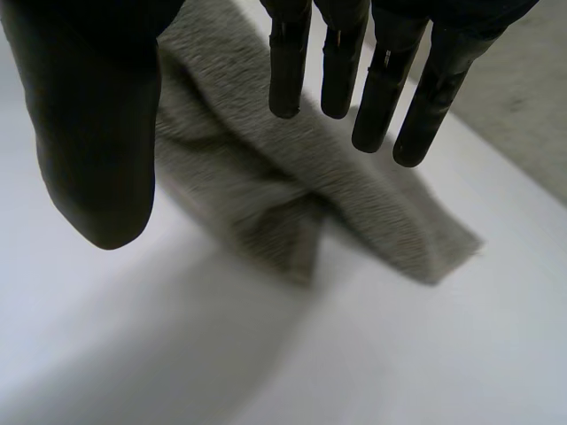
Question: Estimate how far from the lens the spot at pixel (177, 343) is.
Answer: 0.172 metres.

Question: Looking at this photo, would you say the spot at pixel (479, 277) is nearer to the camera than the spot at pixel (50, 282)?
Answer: No.

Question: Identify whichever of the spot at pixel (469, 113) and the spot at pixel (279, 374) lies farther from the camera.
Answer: The spot at pixel (469, 113).

